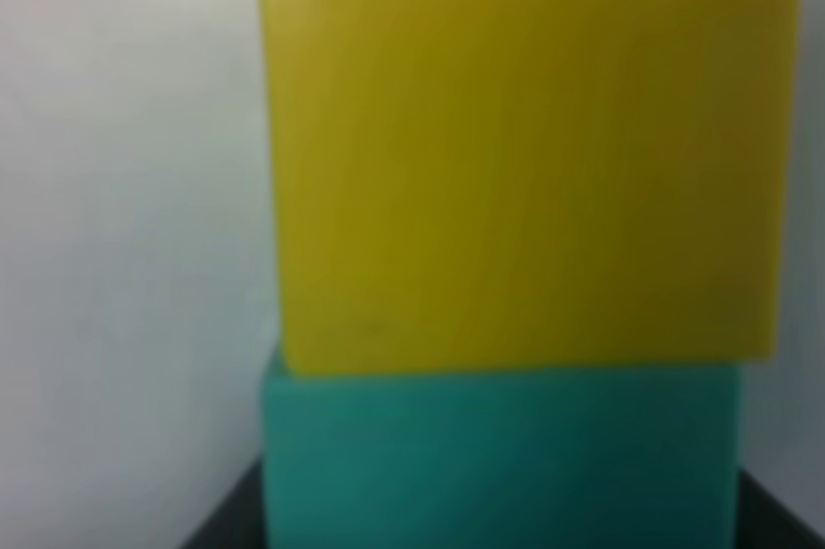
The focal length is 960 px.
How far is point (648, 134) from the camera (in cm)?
7.8
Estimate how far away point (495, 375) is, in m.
0.084
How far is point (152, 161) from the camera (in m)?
0.113
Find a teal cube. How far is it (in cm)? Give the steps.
Pixel: (497, 487)
Opposite edges: (263, 489), (734, 498)
Span in pixels = √((734 − 263)² + (498 − 489)²) = 471 px
Physical span ≈ 4.3 cm
Depth = focal length × physical span ÷ span in pixels = 960 × 4.3 ÷ 471 = 8.8 cm
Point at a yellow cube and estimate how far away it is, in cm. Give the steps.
Pixel: (528, 114)
Opposite edges: (272, 115), (787, 115)
Span in pixels = 787 − 272 = 515 px
Physical span ≈ 4.2 cm
Depth = focal length × physical span ÷ span in pixels = 960 × 4.2 ÷ 515 = 7.8 cm
